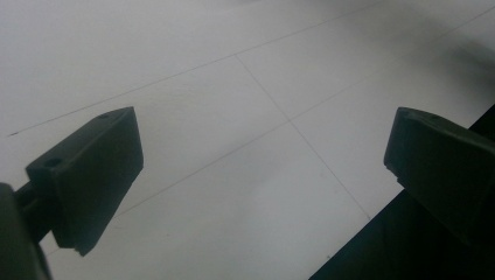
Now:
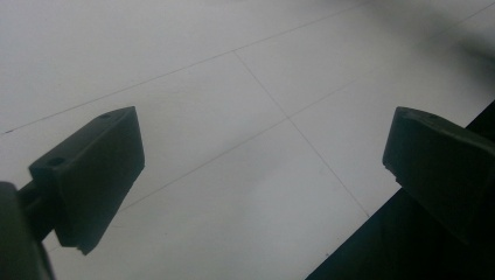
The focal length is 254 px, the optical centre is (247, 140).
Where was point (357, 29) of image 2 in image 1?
[356, 35]
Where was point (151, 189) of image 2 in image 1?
[153, 191]
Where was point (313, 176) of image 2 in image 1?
[314, 178]
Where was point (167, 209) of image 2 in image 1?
[169, 210]
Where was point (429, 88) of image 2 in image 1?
[427, 91]
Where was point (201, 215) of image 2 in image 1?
[203, 216]
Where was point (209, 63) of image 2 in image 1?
[211, 67]
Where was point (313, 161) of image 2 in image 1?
[314, 163]
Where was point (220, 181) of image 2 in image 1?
[221, 183]
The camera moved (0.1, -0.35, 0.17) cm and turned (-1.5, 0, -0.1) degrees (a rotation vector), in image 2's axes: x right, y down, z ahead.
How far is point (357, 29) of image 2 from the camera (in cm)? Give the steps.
In image 1: (356, 35)
Lens distortion: small
Corrected for the turn = (356, 35) rotated by (1.5, 0, 0.1) degrees = (357, 27)
Disparity in y = 27 − 29 = -2 px, too small to triangulate
Depth ≈ 32.0 cm
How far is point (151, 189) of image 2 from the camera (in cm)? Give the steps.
In image 1: (153, 191)
Lens distortion: small
Corrected for the turn = (153, 191) rotated by (1.5, 0, 0.1) degrees = (153, 184)
Disparity in y = 184 − 189 = -5 px, too small to triangulate
Depth ≈ 18.2 cm
